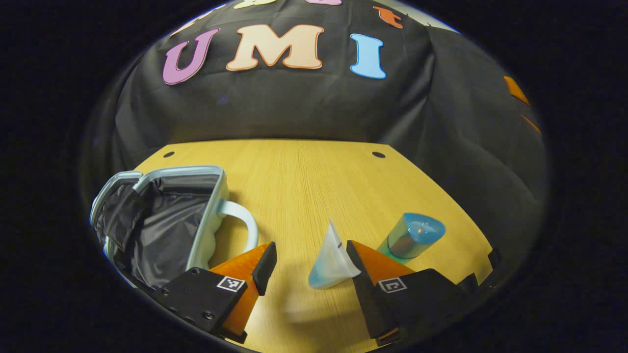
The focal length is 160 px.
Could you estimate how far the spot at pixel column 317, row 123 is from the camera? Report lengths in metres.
0.599 metres
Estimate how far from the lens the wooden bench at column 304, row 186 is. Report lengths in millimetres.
359 millimetres
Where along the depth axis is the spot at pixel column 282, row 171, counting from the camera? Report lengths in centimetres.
40.9 centimetres
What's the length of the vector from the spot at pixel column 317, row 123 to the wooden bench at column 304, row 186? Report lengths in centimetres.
36.9 centimetres
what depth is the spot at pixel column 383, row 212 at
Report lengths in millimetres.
304 millimetres
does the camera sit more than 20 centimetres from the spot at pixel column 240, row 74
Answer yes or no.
Yes
